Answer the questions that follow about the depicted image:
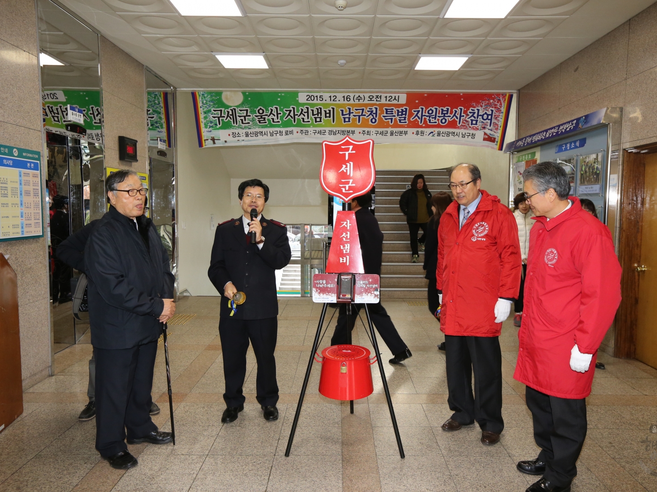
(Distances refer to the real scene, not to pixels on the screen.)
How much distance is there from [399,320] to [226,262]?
3.33 m

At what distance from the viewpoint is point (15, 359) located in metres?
3.04

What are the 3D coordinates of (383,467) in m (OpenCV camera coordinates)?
(0.31, 1.24, 2.50)

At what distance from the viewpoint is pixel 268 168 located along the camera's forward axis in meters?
9.29

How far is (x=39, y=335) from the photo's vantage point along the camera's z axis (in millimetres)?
3791

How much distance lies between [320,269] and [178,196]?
8.53ft

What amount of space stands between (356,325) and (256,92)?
3.74 metres

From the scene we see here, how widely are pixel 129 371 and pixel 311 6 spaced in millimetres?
3415

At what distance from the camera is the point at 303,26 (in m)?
4.53

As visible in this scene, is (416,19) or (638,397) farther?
(416,19)

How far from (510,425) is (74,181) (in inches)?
173

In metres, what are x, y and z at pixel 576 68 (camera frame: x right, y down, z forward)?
(2.84, -2.03, 5.04)

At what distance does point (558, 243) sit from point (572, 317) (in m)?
0.35

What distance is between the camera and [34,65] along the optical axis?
375 cm

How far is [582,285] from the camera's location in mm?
1965

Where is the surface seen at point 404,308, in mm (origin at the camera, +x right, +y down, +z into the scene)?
(1123, 924, 6553)

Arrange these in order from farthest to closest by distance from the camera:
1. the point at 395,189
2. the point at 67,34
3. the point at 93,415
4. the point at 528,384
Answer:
the point at 395,189, the point at 67,34, the point at 93,415, the point at 528,384

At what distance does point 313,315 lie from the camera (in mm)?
6107

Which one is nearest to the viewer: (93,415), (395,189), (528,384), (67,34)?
(528,384)

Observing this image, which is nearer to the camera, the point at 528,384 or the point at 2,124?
the point at 528,384

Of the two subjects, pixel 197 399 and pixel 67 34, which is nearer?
pixel 197 399

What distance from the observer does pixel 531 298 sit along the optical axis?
223cm

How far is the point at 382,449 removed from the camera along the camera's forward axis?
8.83 feet
